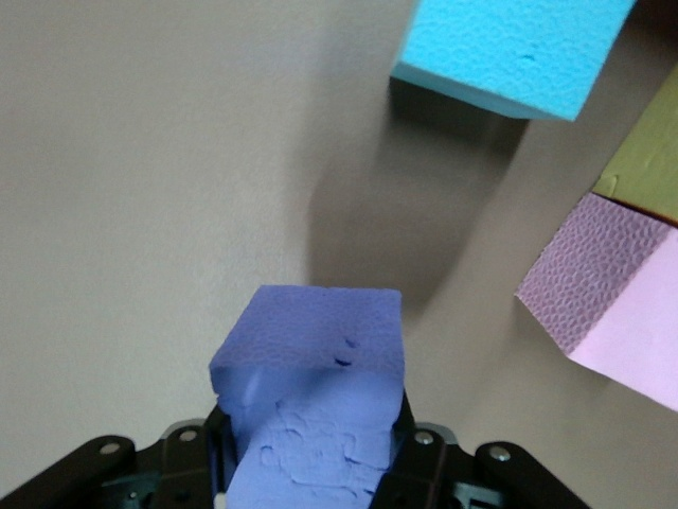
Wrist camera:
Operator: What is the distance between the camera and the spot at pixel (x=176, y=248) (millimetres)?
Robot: It's 217 mm away.
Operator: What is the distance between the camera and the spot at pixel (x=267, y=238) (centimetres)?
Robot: About 21.2 cm from the camera.
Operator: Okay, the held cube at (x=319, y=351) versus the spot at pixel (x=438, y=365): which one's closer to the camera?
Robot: It looks like the held cube at (x=319, y=351) is nearer.
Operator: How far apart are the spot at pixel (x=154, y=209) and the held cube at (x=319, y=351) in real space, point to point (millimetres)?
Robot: About 133 mm apart.
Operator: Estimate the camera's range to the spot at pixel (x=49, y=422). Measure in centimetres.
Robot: Maybe 26.5 cm.
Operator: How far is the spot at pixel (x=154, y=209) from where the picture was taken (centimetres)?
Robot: Somewhere near 20.9 cm.
